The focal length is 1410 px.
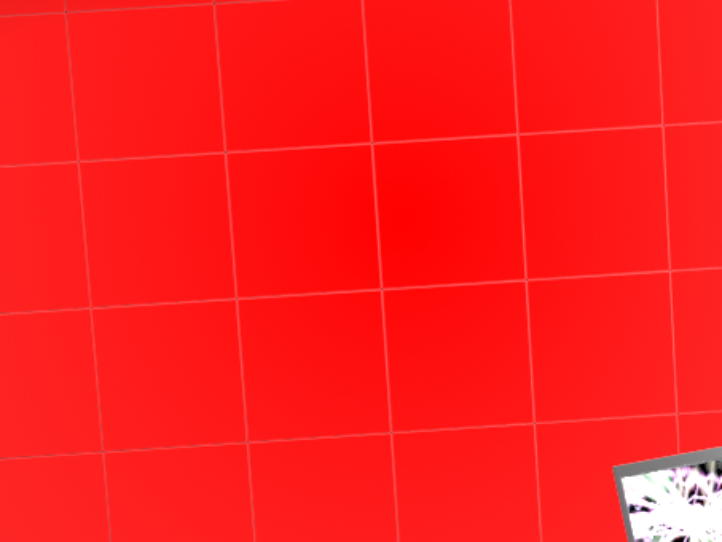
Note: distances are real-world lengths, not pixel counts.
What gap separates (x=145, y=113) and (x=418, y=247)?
3.37 ft

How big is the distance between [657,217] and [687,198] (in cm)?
12

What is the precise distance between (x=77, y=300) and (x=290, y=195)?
816mm

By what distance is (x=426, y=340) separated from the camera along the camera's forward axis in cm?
488

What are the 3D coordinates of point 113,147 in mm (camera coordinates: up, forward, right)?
(417, 4885, -836)

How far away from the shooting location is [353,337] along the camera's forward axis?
489 cm

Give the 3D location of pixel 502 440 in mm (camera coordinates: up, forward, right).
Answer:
(-591, 4881, 494)

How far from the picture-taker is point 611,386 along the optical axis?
486 centimetres

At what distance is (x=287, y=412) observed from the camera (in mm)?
4899

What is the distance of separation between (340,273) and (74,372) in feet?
3.21

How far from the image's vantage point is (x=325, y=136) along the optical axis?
486 cm

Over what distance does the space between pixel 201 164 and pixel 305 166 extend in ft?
1.15

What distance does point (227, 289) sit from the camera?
4.89 meters

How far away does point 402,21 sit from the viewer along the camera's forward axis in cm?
484

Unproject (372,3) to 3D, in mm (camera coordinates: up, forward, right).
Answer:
(901, 4839, 40)

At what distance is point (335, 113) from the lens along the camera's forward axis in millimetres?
4857

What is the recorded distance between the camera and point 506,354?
4.87 meters

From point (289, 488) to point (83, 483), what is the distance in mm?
710
